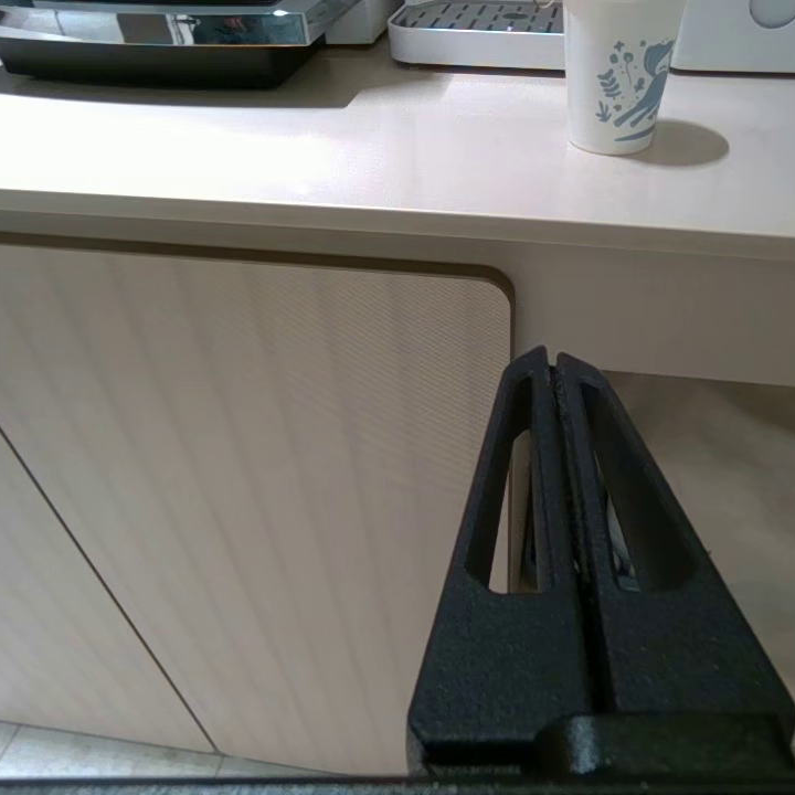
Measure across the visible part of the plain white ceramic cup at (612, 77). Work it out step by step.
Real size ≈ 5.8 cm
Edge pixels: (566, 77), (667, 77)
Size in the image = 667 − 566 = 101 px
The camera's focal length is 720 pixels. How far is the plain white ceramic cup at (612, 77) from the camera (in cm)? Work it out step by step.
Distance = focal length × real size ÷ size in the image = 720 × 5.8 ÷ 101 = 41.3 cm
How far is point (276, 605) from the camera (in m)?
0.693
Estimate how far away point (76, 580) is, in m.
0.719
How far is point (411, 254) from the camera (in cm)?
41.4
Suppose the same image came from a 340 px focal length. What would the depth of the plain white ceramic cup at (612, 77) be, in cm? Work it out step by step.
Distance = focal length × real size ÷ size in the image = 340 × 5.8 ÷ 101 = 19.5 cm
